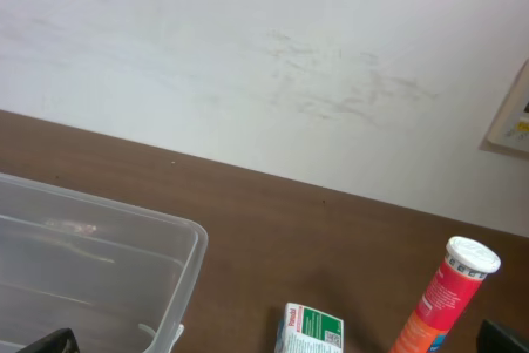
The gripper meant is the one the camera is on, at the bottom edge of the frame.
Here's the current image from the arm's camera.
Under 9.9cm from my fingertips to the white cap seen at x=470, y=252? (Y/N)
N
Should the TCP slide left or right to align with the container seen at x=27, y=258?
left
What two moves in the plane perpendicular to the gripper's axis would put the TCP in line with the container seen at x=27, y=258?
left: 18.2cm, down: 8.4cm
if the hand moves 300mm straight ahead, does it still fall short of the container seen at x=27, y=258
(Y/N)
N
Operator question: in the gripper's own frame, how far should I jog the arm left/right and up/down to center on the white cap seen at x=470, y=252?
right: 13.7cm, down: 5.9cm
